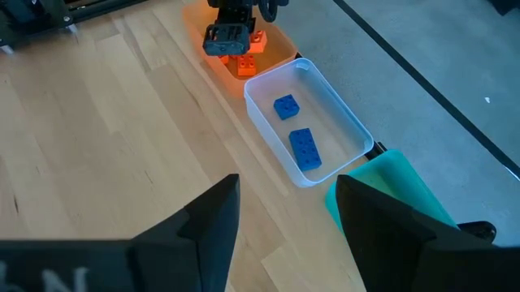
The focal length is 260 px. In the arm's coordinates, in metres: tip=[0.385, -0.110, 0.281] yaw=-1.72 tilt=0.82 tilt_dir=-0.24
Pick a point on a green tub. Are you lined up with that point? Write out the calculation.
Green tub: pixel (406, 191)
Spot straight below the gripper: (247, 249)
Gap right in the image ≈ 0.243 m
Gap up in the image ≈ 0.085 m
Image right, in the arm's axes = (cos(yaw), sin(yaw)) = (cos(-1.72), sin(-1.72)) = (-0.149, -0.989)
Image up, in the arm's axes = (-sin(yaw), cos(yaw)) = (0.989, -0.149)
Move = gap right × image right + gap up × image up = 0.243 × (-0.149, -0.989) + 0.085 × (0.989, -0.149) = (0.048, -0.253) m
New position = tip + move = (0.385, -0.110) + (0.048, -0.253) = (0.433, -0.363) m
Distance to move = √(0.048² + (-0.253)²) = 0.258 m
Lined up (within 0.02 m)? 0.258 ≥ 0.02, so no
